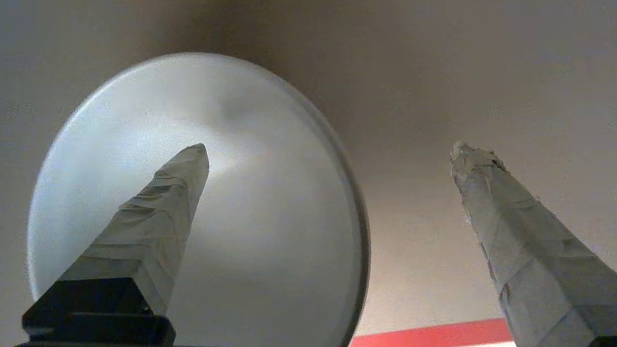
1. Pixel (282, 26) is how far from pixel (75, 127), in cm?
~10.7 centimeters
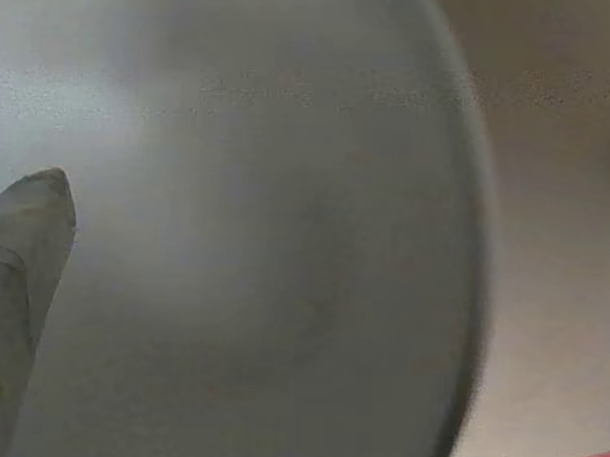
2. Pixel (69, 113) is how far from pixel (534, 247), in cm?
~9.6 centimeters
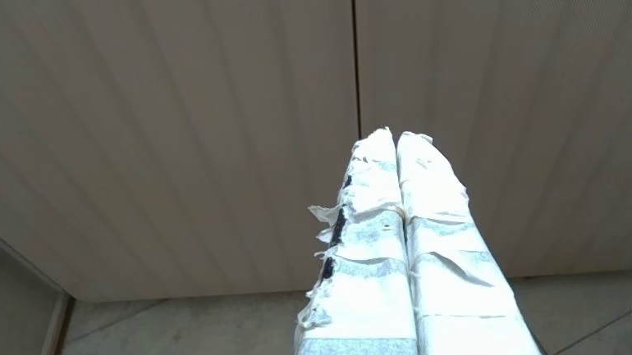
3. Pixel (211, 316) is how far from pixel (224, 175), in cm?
~37.4 centimeters
